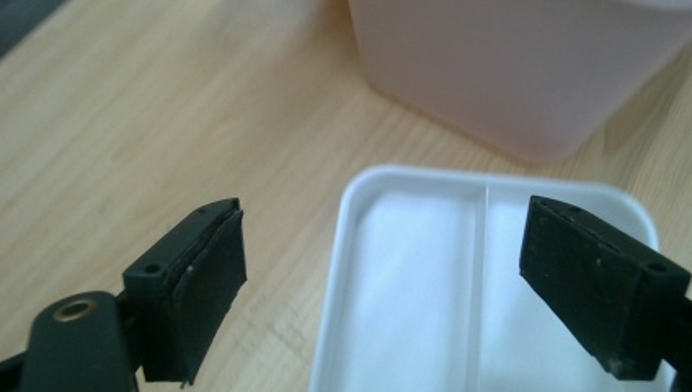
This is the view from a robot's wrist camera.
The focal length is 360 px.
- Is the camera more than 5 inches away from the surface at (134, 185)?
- yes
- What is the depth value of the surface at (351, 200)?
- Maybe 0.214 meters.
